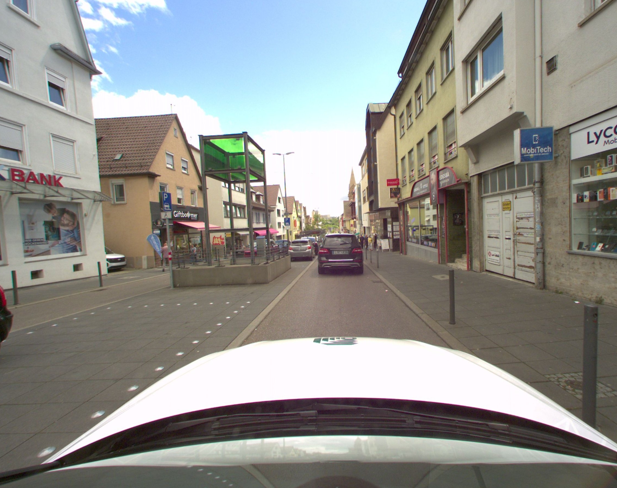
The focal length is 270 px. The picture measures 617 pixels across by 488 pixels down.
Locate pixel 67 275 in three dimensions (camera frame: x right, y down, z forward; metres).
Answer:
(-10.90, 1.38, 13.24)

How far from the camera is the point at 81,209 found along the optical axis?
1407cm

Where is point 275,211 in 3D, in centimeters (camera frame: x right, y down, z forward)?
(-624, -640, 5385)

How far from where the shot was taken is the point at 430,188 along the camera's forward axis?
436 inches

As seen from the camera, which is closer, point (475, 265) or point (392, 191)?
point (475, 265)

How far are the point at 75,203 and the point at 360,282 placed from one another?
561 inches

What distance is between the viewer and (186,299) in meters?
7.21

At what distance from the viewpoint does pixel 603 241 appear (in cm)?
522

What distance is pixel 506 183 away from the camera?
22.2ft

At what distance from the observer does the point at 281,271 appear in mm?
11360

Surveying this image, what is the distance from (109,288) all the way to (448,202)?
45.8ft

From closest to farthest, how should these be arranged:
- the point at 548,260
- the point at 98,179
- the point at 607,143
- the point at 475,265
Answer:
1. the point at 607,143
2. the point at 548,260
3. the point at 475,265
4. the point at 98,179

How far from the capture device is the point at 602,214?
17.0ft

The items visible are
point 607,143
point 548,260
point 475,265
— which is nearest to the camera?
point 607,143

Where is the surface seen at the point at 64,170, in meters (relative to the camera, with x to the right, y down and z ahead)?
(-11.18, -3.39, 13.31)

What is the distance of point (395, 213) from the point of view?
21.2 m

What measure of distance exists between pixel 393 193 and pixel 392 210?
3.95 metres

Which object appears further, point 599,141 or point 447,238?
point 447,238

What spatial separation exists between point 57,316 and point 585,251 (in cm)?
1127

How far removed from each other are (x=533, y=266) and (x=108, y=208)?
23049mm

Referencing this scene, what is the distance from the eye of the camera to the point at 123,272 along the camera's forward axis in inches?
692

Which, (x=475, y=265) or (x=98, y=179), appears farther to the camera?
(x=98, y=179)

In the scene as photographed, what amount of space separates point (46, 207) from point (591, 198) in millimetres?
18379
